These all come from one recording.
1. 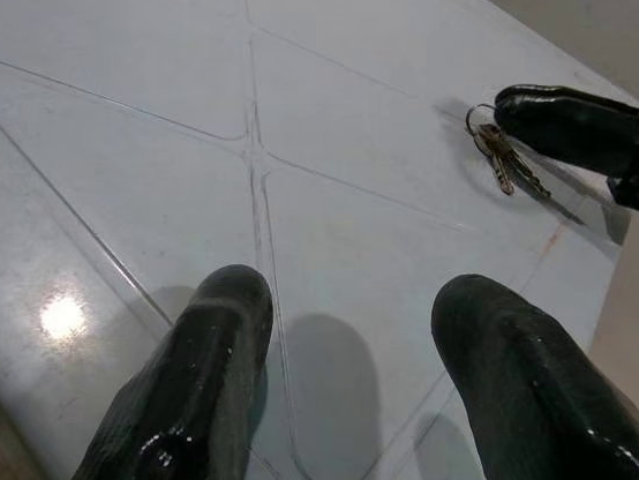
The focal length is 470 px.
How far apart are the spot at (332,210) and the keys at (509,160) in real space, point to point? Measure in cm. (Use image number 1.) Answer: Best guess: 13.9 centimeters.
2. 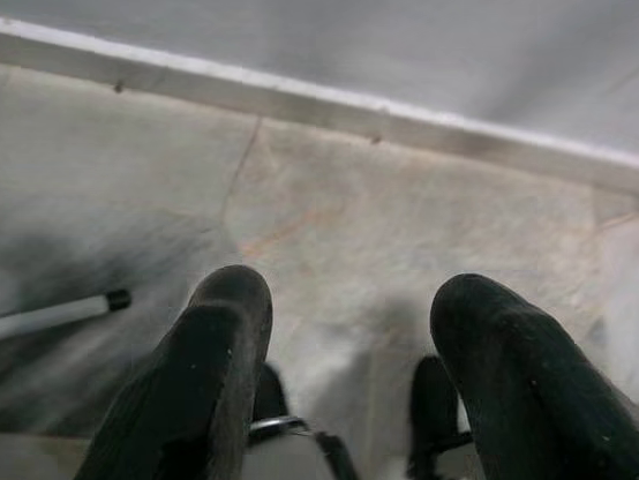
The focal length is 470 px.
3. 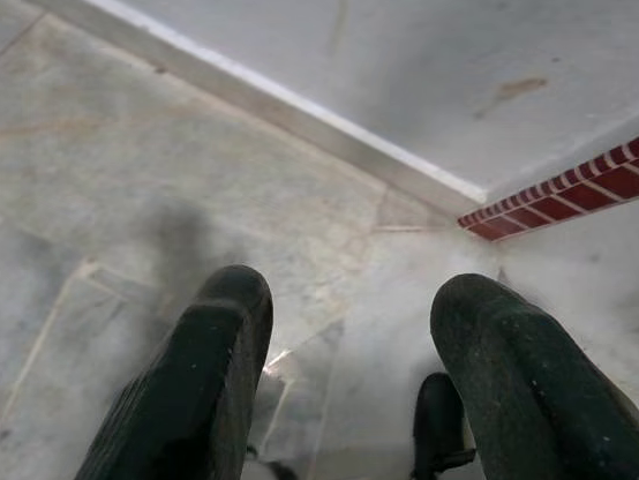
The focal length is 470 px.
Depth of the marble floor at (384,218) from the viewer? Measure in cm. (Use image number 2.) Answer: It's about 70.5 centimeters away.
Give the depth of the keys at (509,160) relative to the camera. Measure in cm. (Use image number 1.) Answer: It's about 25.9 centimeters away.
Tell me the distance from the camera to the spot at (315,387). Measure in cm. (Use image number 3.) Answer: About 64.1 centimeters from the camera.
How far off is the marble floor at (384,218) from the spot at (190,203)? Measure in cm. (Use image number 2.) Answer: Approximately 28.5 centimeters.
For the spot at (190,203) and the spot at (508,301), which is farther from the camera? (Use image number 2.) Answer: The spot at (190,203) is more distant.
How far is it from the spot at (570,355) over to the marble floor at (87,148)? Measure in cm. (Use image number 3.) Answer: Estimated: 70.6 centimeters.
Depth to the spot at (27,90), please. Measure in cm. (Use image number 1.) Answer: I'd estimate 15.0 centimeters.
